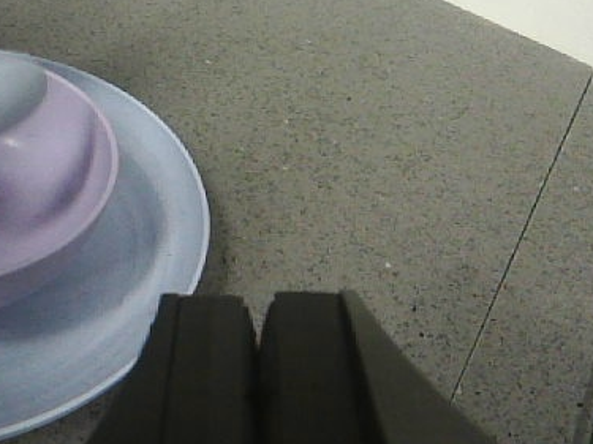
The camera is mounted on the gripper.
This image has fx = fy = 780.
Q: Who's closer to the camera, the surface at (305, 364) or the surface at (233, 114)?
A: The surface at (305, 364)
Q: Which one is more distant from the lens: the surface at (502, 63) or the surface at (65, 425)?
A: The surface at (502, 63)
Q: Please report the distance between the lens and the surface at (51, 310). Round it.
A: 13 inches
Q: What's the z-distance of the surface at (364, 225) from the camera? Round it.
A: 17 inches
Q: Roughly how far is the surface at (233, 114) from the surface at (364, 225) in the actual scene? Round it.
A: 4 inches
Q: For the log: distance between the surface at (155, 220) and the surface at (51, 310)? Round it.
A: 3 inches
